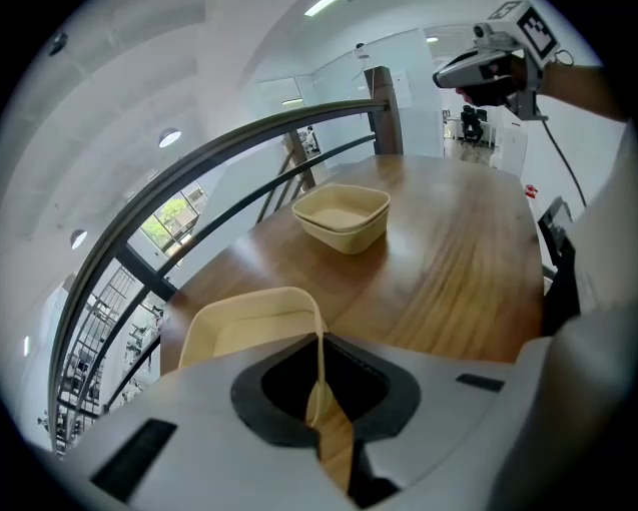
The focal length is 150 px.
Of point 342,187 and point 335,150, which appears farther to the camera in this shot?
point 335,150

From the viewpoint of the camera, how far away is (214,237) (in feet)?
5.781

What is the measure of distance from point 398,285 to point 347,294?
0.065 meters

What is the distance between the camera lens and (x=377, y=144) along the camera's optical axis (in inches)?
34.65

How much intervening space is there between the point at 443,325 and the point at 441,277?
62 millimetres

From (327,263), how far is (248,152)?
436.8 cm

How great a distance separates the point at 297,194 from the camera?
2361mm

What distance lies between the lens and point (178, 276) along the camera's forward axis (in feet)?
5.177

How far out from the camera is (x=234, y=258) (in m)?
0.353

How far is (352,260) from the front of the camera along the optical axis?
8.89 inches

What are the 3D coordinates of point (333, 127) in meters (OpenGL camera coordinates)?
(0.346, 3.162, -3.103)

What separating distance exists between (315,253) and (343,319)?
0.128m

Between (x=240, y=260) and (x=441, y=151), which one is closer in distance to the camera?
(x=240, y=260)

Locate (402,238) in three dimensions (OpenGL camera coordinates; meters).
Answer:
(0.132, 0.027, -0.223)

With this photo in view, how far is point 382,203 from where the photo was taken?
245mm

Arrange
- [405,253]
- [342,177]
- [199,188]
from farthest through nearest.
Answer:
[199,188] → [342,177] → [405,253]

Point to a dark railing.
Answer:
[250, 138]

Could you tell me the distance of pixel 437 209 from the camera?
0.242m
